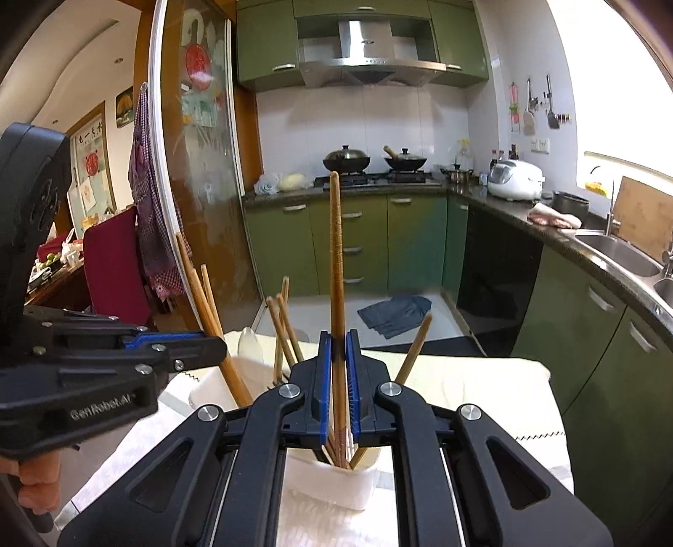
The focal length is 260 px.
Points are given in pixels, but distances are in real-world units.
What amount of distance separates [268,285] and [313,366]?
1748 millimetres

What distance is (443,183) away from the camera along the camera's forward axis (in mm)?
1520

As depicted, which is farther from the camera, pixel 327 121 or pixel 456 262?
pixel 327 121

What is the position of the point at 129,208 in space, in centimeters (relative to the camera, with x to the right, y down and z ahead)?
(-92.3, -31.2, 86.7)

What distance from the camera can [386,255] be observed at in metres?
1.643

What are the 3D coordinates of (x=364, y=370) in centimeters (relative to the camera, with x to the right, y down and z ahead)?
(1.1, 3.4, 9.1)

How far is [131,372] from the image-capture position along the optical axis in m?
0.069

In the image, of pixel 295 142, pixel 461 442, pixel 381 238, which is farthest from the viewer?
pixel 295 142

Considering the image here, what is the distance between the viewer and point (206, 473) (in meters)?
0.047

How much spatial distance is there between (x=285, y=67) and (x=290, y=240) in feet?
3.804

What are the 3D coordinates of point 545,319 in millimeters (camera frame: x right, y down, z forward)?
(729, 144, 665)

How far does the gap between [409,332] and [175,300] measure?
1357 millimetres

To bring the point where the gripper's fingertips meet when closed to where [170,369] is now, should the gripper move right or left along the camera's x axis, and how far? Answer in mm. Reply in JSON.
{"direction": "left", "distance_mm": 79}

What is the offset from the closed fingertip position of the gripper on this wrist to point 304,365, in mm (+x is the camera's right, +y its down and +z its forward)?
(-13, -2, -30)

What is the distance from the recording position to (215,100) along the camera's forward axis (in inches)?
42.56

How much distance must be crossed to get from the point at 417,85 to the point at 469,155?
0.710 m

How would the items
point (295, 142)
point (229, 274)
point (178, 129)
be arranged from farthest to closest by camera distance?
1. point (295, 142)
2. point (229, 274)
3. point (178, 129)

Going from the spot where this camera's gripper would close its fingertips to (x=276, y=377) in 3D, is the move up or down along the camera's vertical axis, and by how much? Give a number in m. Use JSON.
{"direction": "down", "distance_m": 0.038}

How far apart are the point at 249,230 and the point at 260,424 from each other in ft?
5.362

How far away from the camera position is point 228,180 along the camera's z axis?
4.389ft

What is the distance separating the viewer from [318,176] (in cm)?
189.3

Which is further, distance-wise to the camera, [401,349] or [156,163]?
[401,349]

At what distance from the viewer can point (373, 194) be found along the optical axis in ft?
4.801

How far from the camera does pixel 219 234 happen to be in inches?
48.64

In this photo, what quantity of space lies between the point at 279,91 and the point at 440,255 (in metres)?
1.727

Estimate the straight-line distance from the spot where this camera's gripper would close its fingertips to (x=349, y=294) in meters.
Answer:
1.668
